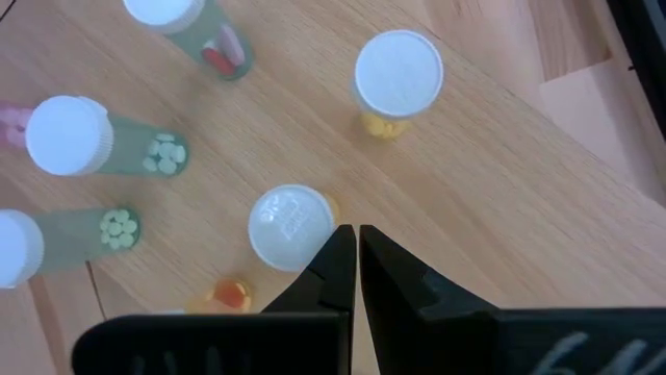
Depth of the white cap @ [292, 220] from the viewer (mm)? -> 100 mm
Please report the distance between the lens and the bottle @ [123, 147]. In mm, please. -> 125 mm
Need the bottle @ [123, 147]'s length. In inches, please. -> 2.5 in
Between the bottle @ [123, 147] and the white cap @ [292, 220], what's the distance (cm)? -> 7.5 cm
